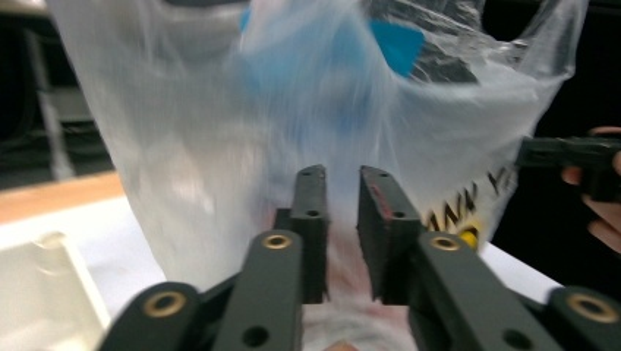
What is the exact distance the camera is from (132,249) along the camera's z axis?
0.33 metres

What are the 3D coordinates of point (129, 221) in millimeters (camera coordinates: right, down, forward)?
(-211, 53, 367)

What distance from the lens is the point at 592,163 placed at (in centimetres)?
25.7

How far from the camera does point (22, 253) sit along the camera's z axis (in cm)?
22.0

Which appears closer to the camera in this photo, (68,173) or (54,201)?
(54,201)

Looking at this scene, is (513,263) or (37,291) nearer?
(37,291)

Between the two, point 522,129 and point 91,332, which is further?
point 522,129

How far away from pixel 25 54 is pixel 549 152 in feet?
5.69

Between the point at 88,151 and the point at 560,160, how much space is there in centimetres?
192.7

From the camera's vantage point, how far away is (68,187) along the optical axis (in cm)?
41.9

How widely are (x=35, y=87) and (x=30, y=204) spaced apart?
123.1 cm

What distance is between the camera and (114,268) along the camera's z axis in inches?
12.13

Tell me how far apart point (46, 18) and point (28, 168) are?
884mm

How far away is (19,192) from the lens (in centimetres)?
39.6

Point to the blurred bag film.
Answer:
[221,110]

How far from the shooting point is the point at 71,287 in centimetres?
22.9

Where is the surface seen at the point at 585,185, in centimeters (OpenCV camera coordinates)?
(23.5, 0.8, 27.0)

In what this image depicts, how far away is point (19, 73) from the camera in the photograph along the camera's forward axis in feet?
4.58
